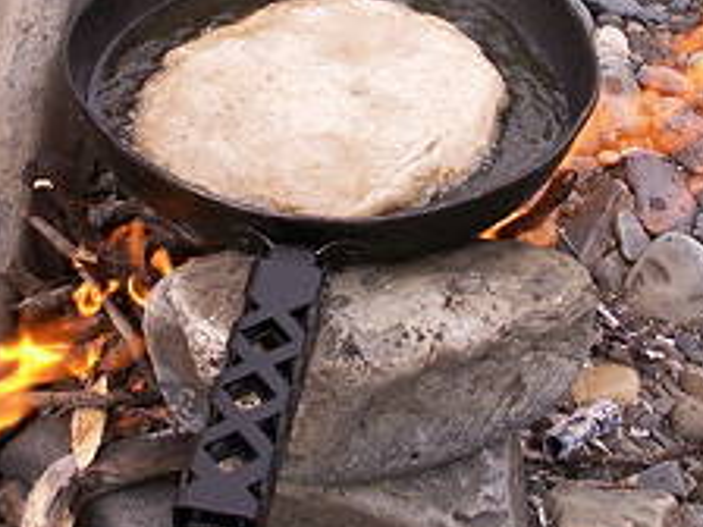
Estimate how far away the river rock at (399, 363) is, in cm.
70.6
